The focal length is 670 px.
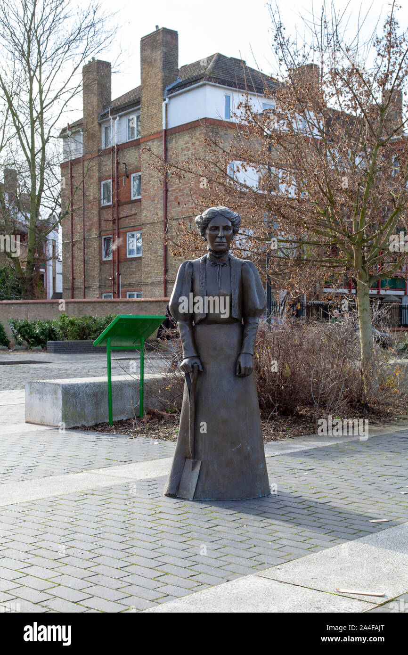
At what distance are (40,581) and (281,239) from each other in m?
8.65

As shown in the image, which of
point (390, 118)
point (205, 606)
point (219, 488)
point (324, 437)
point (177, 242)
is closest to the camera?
point (205, 606)

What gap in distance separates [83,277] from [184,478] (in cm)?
3286

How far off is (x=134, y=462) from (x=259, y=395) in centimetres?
300

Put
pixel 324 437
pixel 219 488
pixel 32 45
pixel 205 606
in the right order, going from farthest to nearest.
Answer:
pixel 32 45
pixel 324 437
pixel 219 488
pixel 205 606

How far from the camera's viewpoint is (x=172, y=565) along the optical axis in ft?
12.8

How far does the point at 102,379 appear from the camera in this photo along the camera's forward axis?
9.96m

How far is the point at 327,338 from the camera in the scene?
10.2m

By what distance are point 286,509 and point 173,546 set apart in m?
1.22

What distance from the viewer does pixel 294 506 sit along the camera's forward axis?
526cm

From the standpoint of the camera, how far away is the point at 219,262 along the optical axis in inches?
224

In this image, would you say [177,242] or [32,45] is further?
[32,45]

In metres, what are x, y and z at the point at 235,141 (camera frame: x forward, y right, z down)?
(12.66, 0.59, -3.51)

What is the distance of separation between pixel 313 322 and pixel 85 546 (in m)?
6.87

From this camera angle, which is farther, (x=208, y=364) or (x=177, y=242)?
(x=177, y=242)

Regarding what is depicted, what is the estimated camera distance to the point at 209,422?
5488mm

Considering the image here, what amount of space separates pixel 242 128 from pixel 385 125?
290 cm

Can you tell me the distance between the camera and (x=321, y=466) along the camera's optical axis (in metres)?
6.82

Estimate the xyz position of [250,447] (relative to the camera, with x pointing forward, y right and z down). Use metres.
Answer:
(5.48, 0.38, 0.98)

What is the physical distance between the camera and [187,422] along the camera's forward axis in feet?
18.4

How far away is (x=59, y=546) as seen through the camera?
4.26 meters

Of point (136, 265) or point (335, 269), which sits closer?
point (335, 269)

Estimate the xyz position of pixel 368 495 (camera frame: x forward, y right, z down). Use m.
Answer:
(5.64, 1.39, 1.41)
